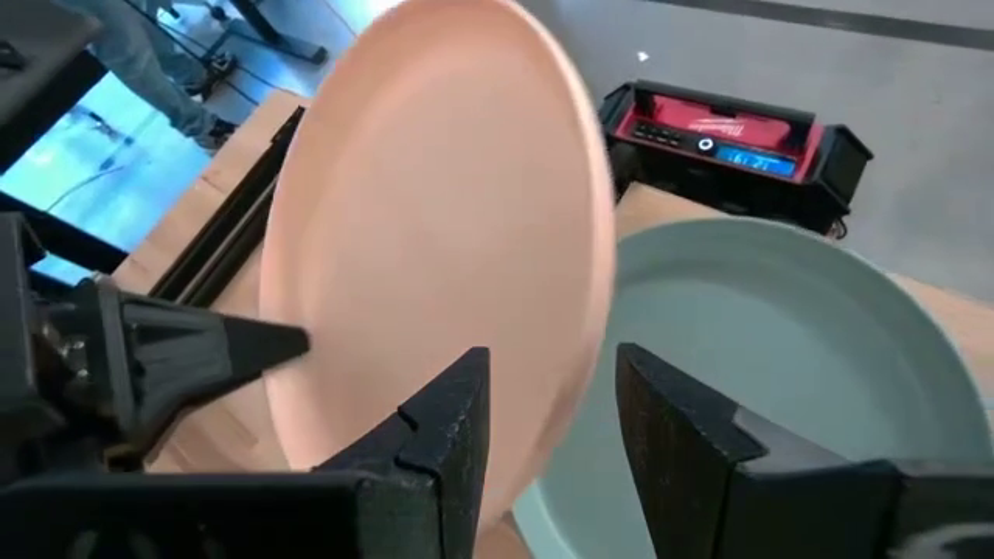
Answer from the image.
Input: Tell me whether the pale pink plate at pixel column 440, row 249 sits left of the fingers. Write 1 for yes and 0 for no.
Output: 1
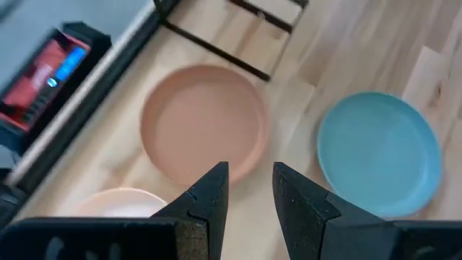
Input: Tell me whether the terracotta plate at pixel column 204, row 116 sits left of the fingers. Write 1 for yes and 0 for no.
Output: 1
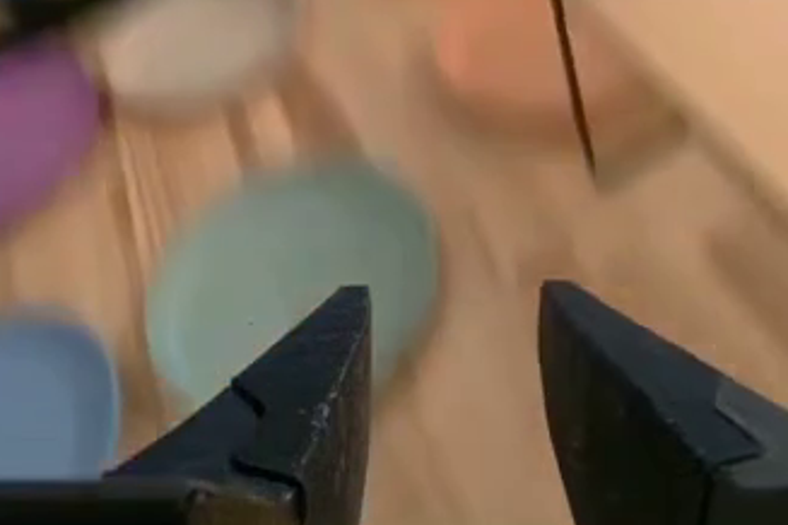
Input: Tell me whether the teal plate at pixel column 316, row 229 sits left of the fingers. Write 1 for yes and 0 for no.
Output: 1
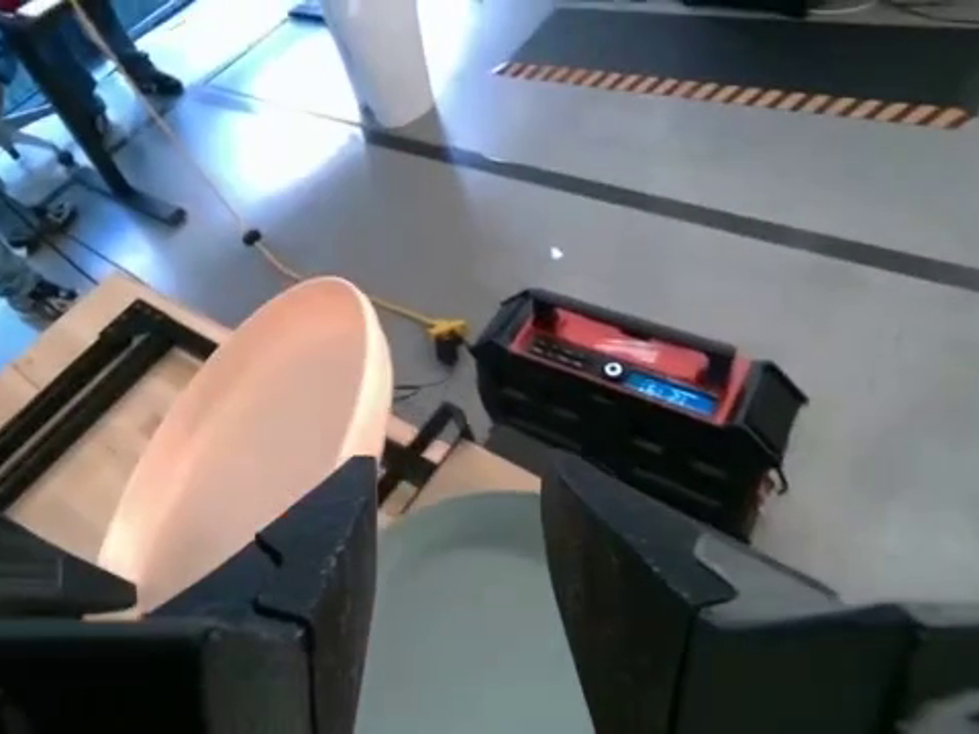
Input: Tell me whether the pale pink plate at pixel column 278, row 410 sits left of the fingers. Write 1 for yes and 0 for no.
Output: 1
